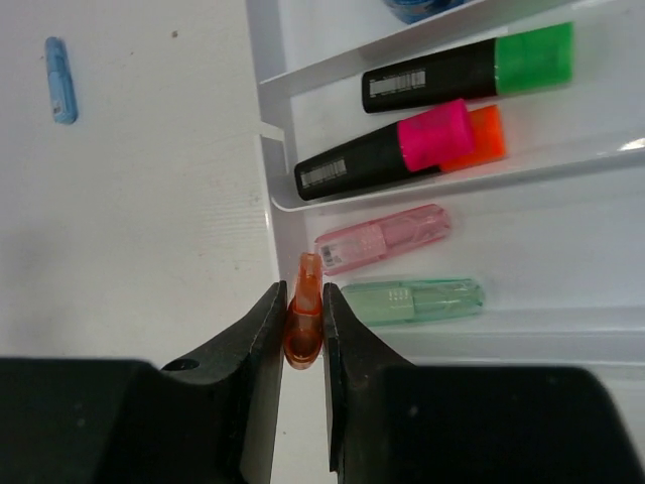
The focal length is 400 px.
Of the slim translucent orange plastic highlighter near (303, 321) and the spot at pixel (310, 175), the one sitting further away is the spot at pixel (310, 175).
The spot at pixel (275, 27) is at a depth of 26.0 cm.
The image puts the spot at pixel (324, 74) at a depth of 23.7 cm.
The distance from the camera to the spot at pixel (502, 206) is 21.0 cm.
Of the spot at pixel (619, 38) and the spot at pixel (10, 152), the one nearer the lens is the spot at pixel (619, 38).
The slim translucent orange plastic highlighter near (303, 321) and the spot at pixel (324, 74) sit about 17.0 cm from each other.
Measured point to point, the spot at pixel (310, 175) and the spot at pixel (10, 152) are 44.9 cm apart.
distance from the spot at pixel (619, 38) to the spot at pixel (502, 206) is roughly 8.8 cm
